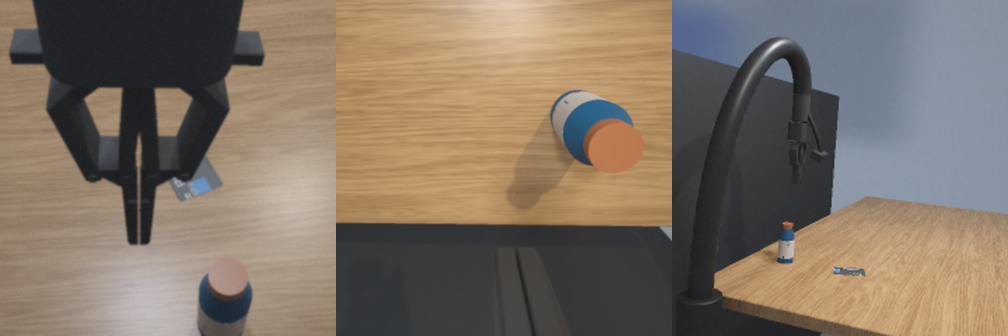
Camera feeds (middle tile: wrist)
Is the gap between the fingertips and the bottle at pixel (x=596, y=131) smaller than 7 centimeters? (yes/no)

No.

